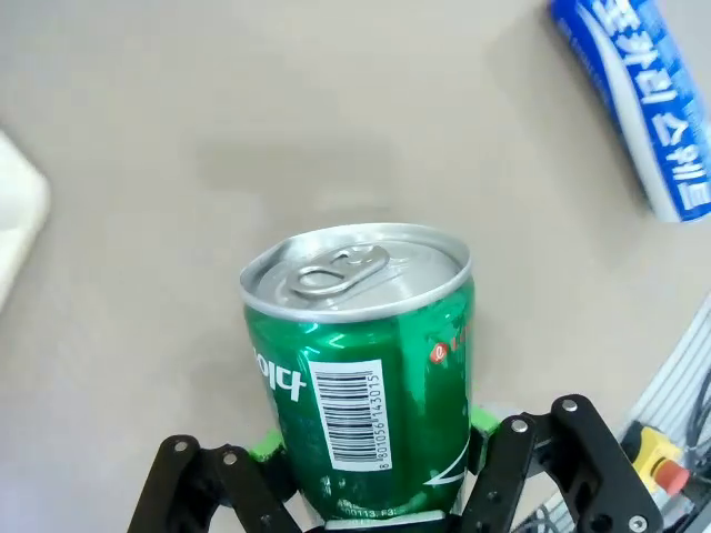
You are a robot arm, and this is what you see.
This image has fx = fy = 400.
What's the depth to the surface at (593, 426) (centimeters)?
9.3 centimeters
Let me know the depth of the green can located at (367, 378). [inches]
3.4 inches
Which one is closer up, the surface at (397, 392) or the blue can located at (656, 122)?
The surface at (397, 392)
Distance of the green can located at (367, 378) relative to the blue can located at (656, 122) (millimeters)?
173 millimeters
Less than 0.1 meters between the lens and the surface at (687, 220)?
No
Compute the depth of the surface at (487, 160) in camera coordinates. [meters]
0.172 meters
